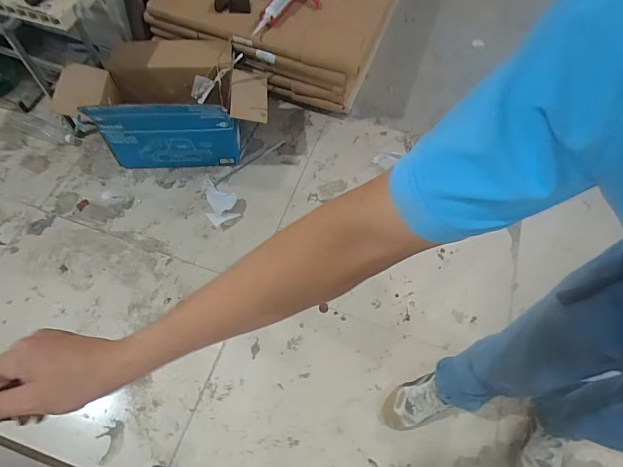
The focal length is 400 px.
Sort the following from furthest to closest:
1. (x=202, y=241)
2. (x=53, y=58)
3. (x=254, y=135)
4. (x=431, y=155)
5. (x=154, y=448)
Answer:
(x=53, y=58)
(x=254, y=135)
(x=202, y=241)
(x=154, y=448)
(x=431, y=155)

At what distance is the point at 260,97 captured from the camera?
150.6 cm

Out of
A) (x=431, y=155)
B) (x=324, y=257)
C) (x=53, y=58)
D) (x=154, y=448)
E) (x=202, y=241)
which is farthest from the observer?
(x=53, y=58)

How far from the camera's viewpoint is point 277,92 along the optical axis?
1684 millimetres

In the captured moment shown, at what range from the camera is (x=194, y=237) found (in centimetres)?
144.1

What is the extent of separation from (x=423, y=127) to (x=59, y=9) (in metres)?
1.352

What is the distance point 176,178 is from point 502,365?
4.174ft

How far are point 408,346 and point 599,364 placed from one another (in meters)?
0.696

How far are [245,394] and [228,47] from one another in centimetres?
124.6

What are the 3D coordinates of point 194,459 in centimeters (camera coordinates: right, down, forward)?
(-31.5, 60.5, 110.4)

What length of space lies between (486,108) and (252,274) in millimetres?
231

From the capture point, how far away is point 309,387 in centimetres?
120.4

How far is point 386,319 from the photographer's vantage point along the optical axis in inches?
50.86

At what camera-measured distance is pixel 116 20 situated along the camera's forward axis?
65.62 inches

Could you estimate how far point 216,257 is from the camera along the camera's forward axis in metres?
1.380

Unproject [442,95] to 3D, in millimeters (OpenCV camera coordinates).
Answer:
(554, -588, 1686)

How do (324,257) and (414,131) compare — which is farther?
(414,131)

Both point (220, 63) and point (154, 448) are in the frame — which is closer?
point (154, 448)

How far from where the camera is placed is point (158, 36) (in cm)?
168.8

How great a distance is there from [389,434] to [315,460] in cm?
21.6

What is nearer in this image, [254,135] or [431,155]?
[431,155]

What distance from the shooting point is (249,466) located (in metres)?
1.103

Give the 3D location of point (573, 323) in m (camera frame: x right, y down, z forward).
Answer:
(0.393, 0.135, 0.610)
